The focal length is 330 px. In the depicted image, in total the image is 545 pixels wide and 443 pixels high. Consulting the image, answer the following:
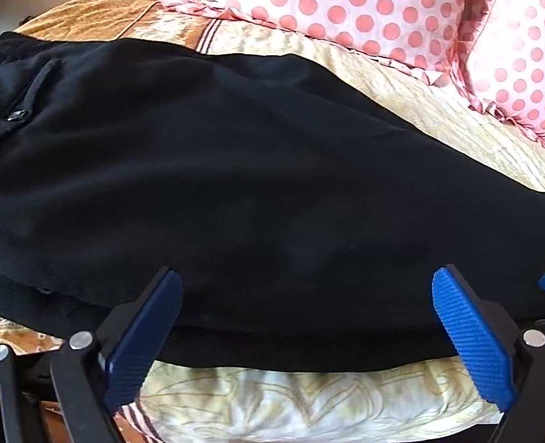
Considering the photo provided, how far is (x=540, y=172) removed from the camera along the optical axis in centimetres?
37.4

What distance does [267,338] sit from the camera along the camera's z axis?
0.133 metres

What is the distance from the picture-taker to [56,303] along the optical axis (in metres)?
0.114

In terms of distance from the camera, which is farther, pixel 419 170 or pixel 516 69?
pixel 516 69

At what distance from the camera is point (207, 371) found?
124 millimetres

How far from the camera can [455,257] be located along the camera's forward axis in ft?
0.640

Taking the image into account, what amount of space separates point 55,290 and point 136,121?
119 millimetres

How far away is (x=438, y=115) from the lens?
0.375m

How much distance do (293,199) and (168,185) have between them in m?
0.070

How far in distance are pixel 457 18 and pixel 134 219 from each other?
566 millimetres

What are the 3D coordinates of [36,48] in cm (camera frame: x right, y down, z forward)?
(-20.8, -13.6, 20.2)

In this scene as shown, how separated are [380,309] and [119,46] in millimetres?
246

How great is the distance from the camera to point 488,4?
414 millimetres

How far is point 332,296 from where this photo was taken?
0.156 meters

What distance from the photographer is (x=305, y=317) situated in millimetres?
144

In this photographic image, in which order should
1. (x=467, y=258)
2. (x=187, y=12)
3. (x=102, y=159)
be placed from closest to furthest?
(x=102, y=159) < (x=467, y=258) < (x=187, y=12)

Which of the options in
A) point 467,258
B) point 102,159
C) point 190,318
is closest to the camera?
point 190,318

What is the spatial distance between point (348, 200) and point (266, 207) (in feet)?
0.184

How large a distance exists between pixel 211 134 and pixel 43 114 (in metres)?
0.110

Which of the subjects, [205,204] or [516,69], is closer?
[205,204]

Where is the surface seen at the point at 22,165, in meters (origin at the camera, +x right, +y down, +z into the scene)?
(-0.132, -0.024, 0.136)

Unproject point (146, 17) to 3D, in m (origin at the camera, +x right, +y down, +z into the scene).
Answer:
(-0.172, -0.254, 0.348)

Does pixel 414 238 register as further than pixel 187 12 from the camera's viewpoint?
No
